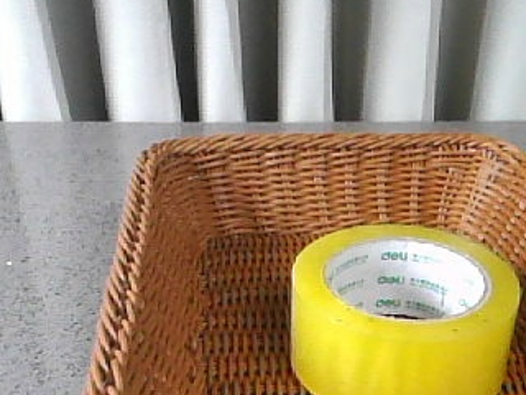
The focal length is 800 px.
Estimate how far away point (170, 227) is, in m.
0.464
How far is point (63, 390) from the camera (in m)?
0.397
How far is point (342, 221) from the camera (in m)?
0.532
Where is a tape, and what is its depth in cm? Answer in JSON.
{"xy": [392, 290], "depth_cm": 43.3}
